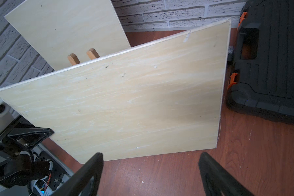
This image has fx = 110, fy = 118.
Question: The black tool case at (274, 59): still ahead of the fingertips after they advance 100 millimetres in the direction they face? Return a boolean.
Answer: True

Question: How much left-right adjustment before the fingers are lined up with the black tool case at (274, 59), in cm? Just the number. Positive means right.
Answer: 30.2

